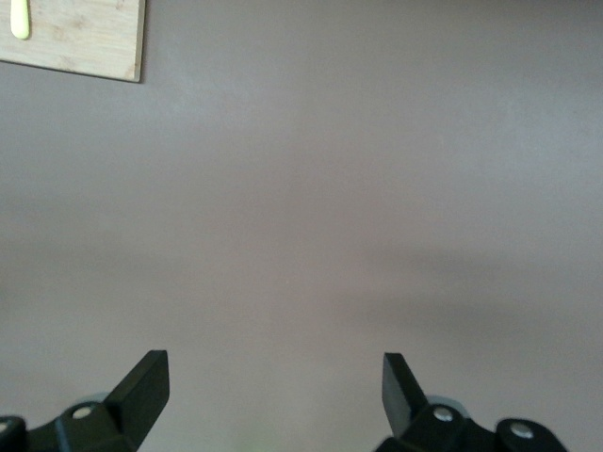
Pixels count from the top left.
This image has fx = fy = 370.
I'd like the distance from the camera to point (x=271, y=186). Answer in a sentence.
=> The camera's distance to point (x=271, y=186) comes out to 55.0 centimeters.
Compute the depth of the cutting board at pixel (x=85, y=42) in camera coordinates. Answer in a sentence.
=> Along the camera's viewing axis, the cutting board at pixel (x=85, y=42) is 51.5 centimeters out.
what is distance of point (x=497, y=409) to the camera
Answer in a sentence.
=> The range from the camera to point (x=497, y=409) is 60.8 centimeters.
